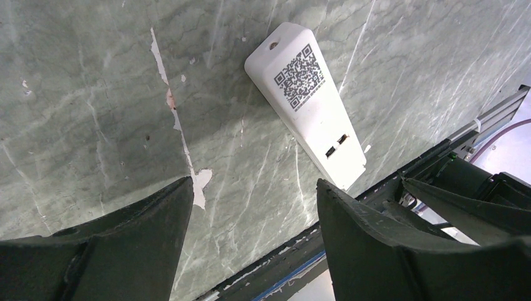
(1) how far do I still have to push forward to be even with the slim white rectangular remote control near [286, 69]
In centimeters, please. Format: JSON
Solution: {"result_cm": 3.6}
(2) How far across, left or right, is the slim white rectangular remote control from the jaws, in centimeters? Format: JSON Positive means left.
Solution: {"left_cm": -1.6}
